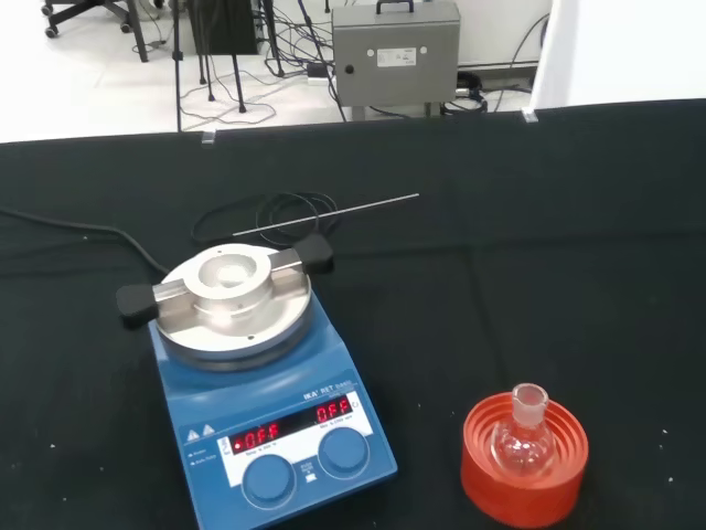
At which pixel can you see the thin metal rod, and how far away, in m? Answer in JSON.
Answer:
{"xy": [323, 215], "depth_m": 0.859}

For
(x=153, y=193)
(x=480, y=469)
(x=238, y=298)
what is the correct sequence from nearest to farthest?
1. (x=480, y=469)
2. (x=238, y=298)
3. (x=153, y=193)

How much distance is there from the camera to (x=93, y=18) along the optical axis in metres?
3.50

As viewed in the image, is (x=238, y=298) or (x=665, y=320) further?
(x=665, y=320)

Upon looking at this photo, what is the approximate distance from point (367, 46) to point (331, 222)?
1461 mm

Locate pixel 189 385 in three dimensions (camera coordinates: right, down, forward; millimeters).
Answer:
(-141, 101, 570)

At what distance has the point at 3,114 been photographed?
8.810 ft

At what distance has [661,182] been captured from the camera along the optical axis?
0.89 meters

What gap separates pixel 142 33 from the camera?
318.6 centimetres

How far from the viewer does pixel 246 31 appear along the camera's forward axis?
2.83m

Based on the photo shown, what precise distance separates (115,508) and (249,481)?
12.1cm

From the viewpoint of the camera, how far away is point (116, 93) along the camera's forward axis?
110.51 inches

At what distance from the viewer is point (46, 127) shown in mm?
2590

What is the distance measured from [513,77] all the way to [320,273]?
7.498 feet

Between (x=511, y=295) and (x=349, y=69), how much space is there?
1630 millimetres

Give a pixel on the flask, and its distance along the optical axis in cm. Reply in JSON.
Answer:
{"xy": [524, 438], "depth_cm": 51.6}

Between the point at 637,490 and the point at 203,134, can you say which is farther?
the point at 203,134

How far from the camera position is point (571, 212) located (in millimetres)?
848

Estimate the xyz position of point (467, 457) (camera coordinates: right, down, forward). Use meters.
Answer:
(0.087, 0.150, 0.530)
